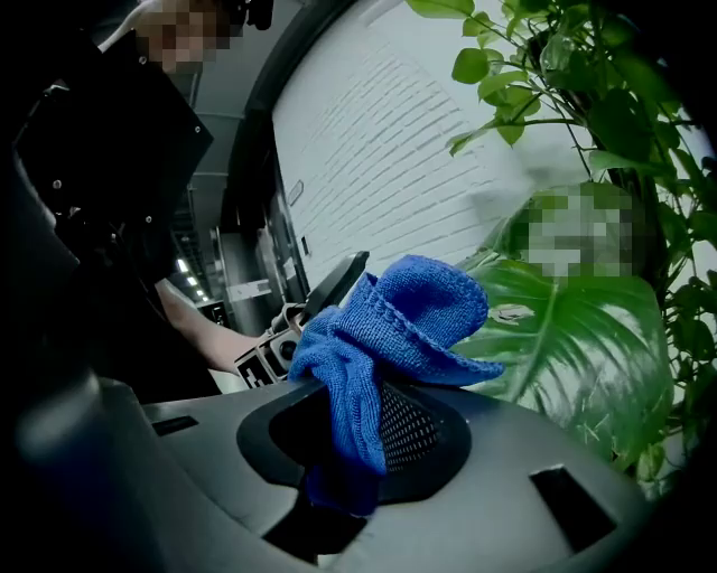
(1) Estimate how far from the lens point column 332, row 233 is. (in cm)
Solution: about 110.0 centimetres
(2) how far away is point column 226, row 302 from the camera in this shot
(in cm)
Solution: about 250.1 centimetres
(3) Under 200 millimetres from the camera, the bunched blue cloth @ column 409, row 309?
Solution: yes
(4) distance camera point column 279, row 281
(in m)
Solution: about 2.596 metres
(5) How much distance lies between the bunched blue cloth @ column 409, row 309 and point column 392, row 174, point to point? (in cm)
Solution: about 83.4 centimetres
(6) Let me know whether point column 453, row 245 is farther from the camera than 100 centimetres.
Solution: no
